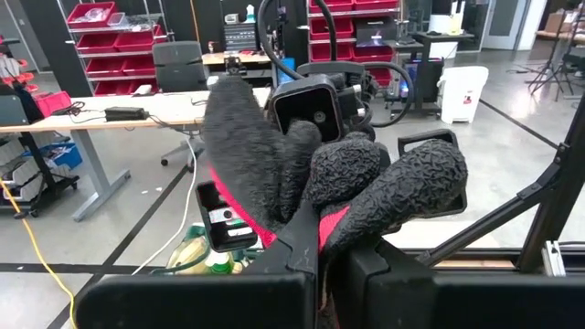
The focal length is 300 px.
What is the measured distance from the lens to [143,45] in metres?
4.21

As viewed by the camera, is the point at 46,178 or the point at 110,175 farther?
the point at 110,175

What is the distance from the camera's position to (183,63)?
9.483 feet

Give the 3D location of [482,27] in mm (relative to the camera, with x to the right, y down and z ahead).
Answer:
(3337, -2483, 5216)

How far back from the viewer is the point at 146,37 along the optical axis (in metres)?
4.25

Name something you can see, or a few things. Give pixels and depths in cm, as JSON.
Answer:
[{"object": "glove", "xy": [384, 194], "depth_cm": 8.4}]

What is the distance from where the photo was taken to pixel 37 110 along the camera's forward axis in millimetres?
1966

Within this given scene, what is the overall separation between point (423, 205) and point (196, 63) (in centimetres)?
319.9

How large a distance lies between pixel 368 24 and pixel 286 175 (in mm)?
4167

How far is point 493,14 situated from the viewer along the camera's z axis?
520.6 centimetres

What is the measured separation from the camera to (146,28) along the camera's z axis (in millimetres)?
4176

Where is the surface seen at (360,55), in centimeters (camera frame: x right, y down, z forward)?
(87.6, -149.3, 393.6)

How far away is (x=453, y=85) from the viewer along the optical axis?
337.1 centimetres

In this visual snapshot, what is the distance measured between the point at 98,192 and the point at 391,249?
2.98 meters

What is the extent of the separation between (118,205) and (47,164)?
72.8 cm

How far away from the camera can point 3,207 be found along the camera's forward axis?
7.602ft

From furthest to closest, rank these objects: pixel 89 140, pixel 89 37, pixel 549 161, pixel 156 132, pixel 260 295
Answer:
pixel 89 37 > pixel 156 132 > pixel 549 161 > pixel 89 140 > pixel 260 295

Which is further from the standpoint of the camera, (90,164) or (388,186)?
(90,164)
